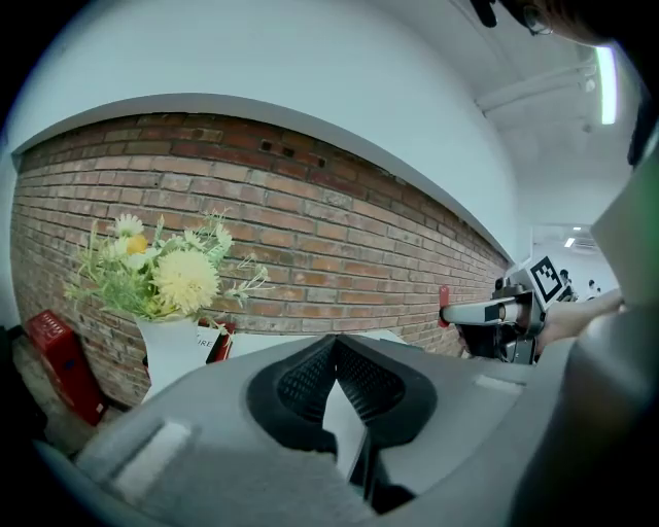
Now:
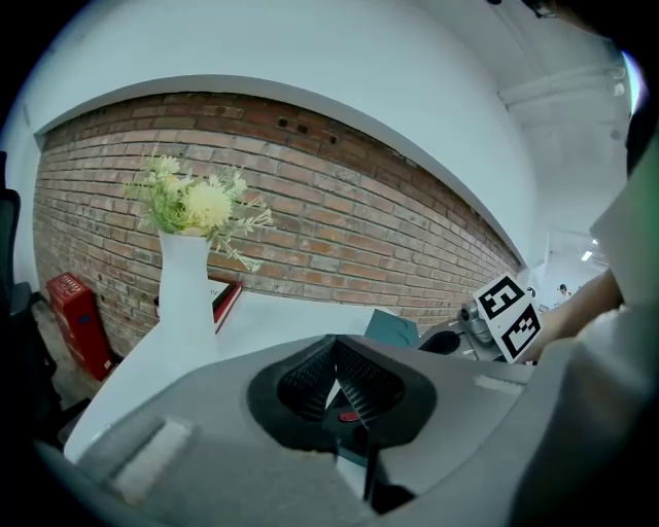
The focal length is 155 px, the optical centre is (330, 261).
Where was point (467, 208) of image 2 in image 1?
[456, 219]
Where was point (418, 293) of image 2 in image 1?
[417, 310]
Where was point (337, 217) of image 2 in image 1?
[331, 245]
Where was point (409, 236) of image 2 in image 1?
[404, 255]
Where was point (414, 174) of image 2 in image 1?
[404, 192]
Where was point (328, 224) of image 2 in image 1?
[323, 254]
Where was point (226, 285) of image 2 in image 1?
[217, 332]
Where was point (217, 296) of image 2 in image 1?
[211, 349]
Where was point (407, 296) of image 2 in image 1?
[406, 315]
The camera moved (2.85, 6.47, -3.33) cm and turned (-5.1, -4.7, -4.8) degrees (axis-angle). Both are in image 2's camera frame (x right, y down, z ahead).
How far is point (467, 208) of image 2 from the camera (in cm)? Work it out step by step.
Same point in image 1: (456, 219)
Lens distortion: too large to triangulate
Estimated depth ~ 77.5 cm
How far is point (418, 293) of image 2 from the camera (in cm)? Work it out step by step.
Same point in image 1: (417, 310)
Lens distortion: too large to triangulate
Estimated depth ~ 78.9 cm
